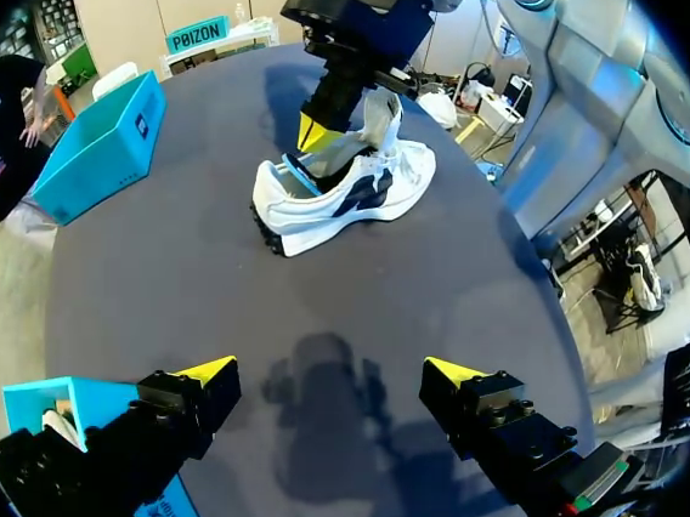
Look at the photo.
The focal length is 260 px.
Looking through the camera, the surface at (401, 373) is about 27.6 cm away.
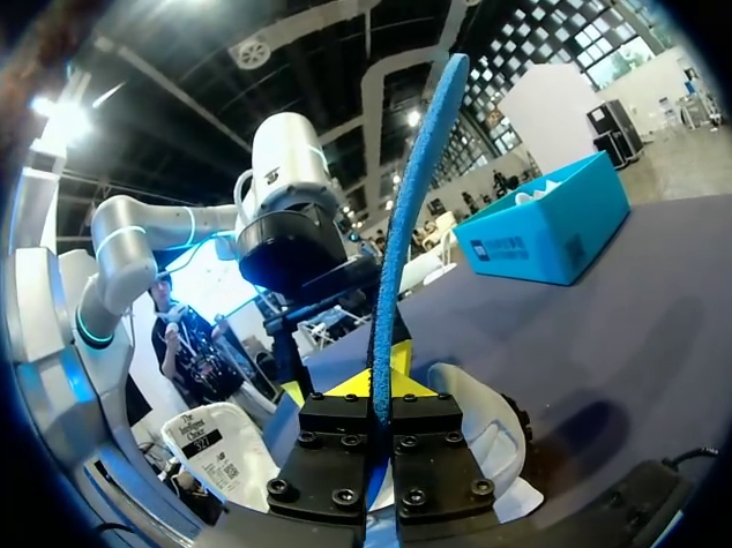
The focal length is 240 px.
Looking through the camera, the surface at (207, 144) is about 387.9 cm away.
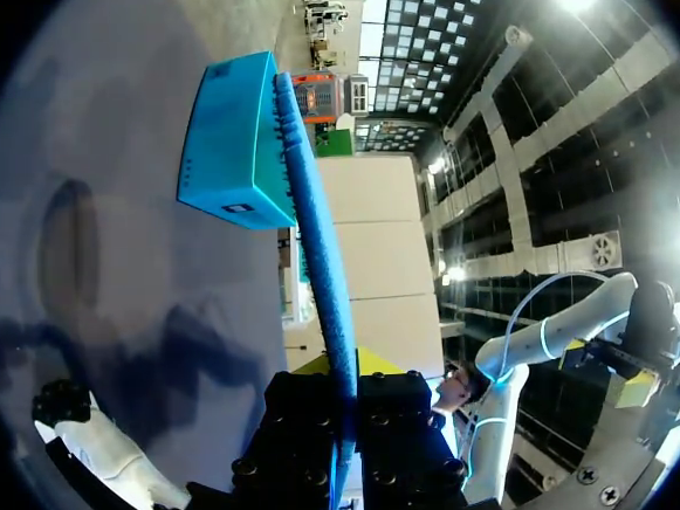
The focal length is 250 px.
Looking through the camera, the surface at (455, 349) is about 835.0 cm away.
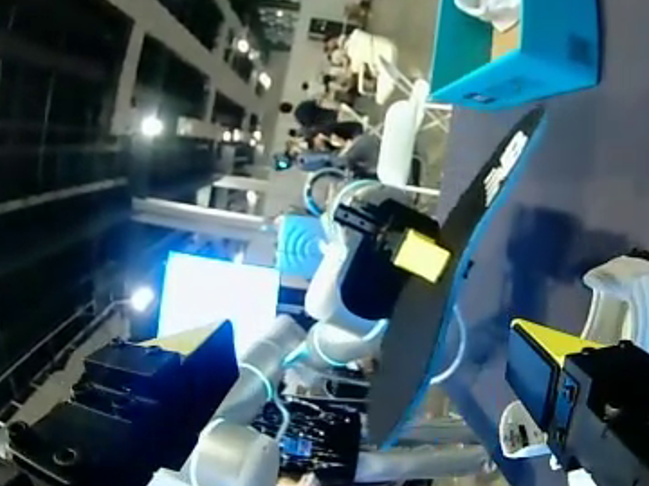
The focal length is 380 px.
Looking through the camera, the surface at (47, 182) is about 428.6 cm away.
